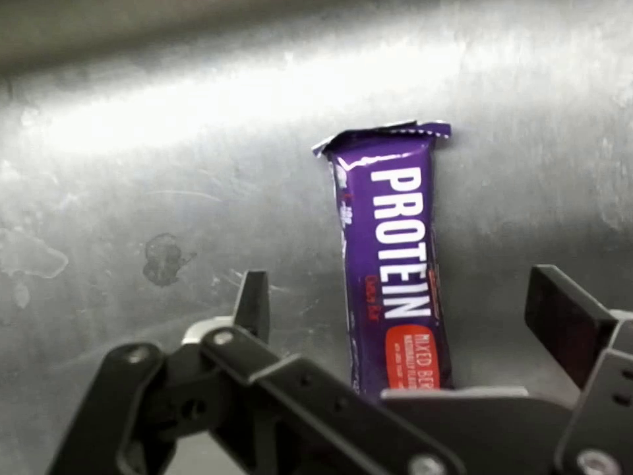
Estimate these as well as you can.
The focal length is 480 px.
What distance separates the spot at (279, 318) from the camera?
roughly 211 mm
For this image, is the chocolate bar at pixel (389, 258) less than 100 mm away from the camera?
no
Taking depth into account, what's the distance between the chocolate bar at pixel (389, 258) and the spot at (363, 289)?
roughly 16 mm
